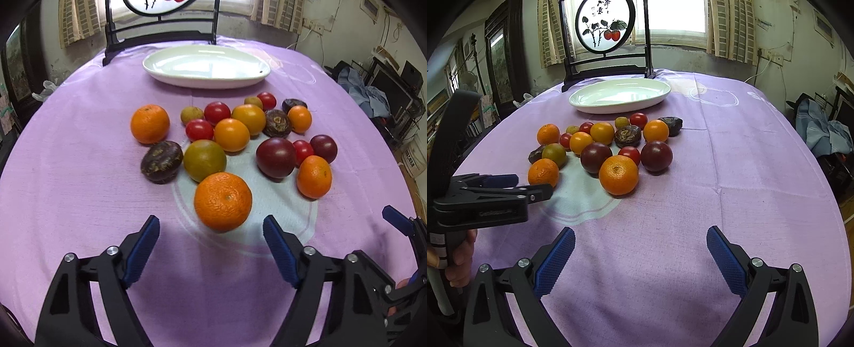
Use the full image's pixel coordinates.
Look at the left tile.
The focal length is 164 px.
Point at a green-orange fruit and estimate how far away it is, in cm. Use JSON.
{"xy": [204, 159], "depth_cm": 13.3}
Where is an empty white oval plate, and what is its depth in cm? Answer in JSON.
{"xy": [206, 66], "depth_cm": 29.8}
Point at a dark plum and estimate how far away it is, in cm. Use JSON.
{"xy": [276, 157], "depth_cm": 14.0}
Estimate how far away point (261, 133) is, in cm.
19.8
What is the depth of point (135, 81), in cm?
25.6
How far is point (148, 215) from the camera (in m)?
0.13
